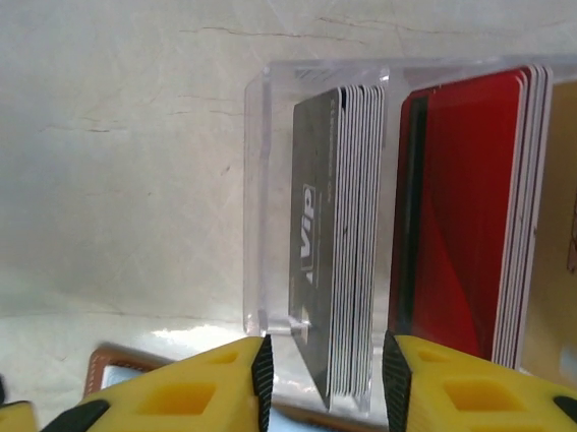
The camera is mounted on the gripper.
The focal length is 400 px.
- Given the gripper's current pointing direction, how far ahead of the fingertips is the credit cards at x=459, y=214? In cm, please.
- The remaining forward travel before the fingers are even with the credit cards at x=459, y=214 is 2.8 centimeters.
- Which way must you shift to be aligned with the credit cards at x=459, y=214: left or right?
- In the photo, the credit cards at x=459, y=214 is found to the right of the gripper.
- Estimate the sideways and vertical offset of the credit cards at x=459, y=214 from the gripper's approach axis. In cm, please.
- In the gripper frame, pointing the fingers straight at the credit cards at x=459, y=214 calls for a shift of 3.6 centimeters to the right and 2.3 centimeters up.
